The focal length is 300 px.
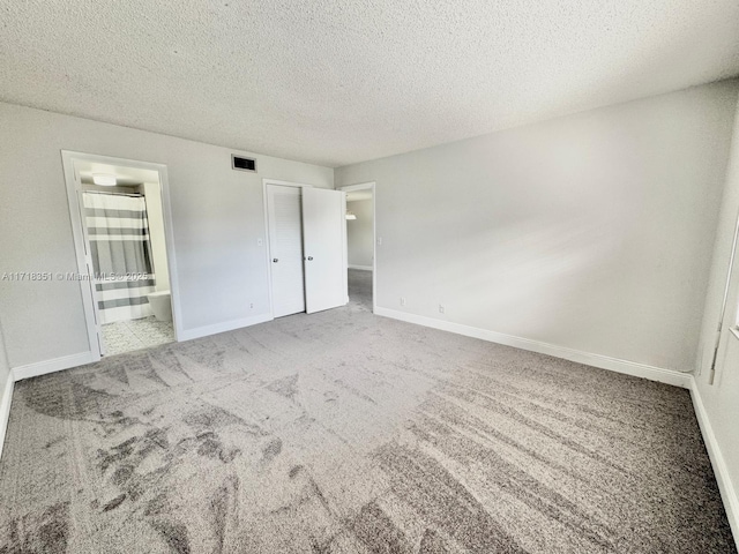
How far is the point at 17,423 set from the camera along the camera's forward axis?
7.01 ft

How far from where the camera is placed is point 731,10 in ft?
5.02

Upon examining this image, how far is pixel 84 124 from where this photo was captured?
2.94 m

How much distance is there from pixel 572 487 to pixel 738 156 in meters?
2.41

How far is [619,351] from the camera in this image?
2.84 meters

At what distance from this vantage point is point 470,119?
119 inches

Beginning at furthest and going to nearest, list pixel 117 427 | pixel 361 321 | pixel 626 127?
pixel 361 321
pixel 626 127
pixel 117 427

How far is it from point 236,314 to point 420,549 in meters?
3.72

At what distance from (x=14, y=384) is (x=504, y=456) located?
161 inches

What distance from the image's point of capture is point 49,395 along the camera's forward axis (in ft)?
8.22

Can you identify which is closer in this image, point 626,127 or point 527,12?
point 527,12

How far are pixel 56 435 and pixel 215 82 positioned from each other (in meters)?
2.70

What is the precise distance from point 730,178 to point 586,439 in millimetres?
2154

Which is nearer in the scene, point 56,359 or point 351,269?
point 56,359

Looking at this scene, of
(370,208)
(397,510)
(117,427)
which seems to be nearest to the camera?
(397,510)

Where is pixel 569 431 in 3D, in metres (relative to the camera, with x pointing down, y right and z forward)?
(1.04, 1.35, 2.02)

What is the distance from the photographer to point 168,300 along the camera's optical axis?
15.0 feet

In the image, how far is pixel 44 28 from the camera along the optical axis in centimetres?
163

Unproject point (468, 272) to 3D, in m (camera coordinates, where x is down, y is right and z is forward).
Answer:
(-0.05, 1.26, 3.81)

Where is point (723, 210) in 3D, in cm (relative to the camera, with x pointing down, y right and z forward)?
(-50, 264, 223)

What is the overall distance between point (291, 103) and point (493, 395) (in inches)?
119

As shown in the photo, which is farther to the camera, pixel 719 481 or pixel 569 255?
pixel 569 255

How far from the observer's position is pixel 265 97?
250cm
